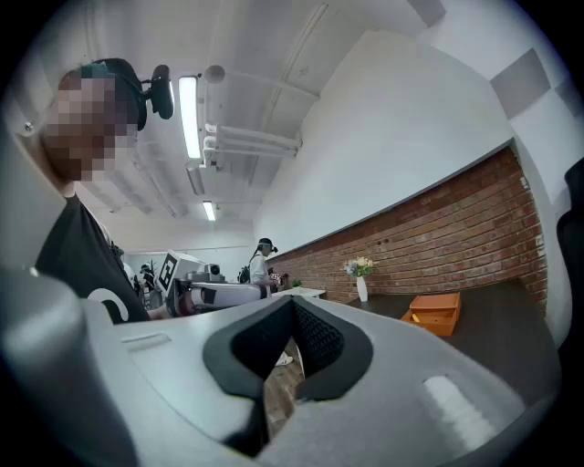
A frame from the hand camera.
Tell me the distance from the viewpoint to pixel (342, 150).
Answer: 116 cm
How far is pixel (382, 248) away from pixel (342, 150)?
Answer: 96 cm
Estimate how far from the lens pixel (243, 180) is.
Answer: 285 cm
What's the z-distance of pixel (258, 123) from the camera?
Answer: 175 cm
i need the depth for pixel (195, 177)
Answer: 198 cm
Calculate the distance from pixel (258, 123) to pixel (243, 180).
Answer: 134 cm
